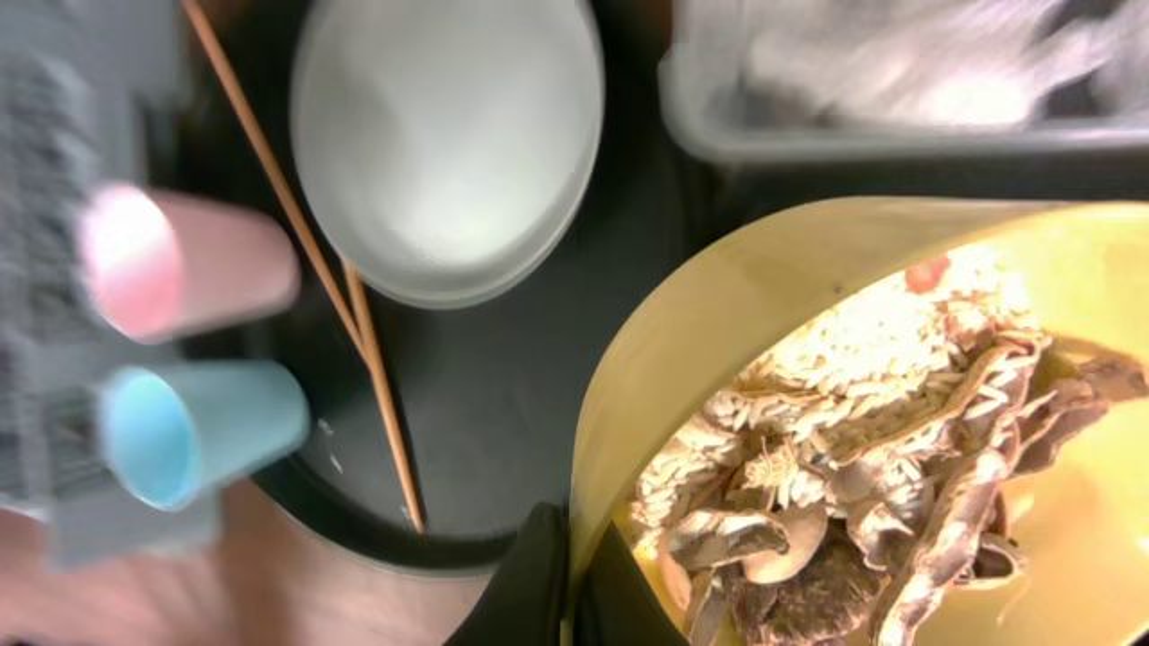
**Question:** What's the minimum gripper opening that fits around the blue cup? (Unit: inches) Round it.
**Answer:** 3 inches.

